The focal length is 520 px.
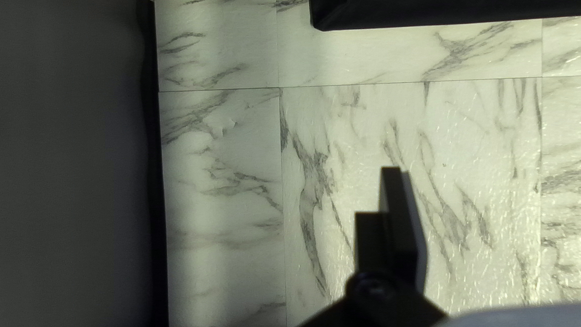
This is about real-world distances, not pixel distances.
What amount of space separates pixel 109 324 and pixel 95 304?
4.0 centimetres

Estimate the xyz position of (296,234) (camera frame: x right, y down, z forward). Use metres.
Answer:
(0.008, 0.089, 0.646)

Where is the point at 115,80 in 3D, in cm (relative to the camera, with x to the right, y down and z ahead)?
(-20.3, -9.6, 63.4)

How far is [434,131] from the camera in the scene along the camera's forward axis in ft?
1.982

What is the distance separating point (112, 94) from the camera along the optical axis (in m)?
0.627

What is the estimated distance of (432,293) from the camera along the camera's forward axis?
0.610m

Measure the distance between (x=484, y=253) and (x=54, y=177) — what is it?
0.474 meters

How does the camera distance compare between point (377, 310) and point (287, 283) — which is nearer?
point (377, 310)

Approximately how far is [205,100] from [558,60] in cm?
42.0

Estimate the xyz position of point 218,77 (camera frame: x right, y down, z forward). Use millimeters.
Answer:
(-88, -106, 662)

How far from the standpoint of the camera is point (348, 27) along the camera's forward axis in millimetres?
618

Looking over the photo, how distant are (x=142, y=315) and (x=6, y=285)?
0.750 ft

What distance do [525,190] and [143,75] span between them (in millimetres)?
488

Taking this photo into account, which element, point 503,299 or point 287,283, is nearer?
point 503,299

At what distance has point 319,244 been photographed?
640 millimetres

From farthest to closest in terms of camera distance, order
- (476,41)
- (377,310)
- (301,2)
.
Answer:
(301,2) > (476,41) > (377,310)

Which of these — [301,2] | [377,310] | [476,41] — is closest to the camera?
[377,310]

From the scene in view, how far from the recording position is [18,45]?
49.6cm

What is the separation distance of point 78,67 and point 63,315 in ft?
0.844

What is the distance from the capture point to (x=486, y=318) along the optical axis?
0.072 meters

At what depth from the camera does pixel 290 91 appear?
64.3cm

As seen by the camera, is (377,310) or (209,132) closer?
(377,310)

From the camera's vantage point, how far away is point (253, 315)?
663mm
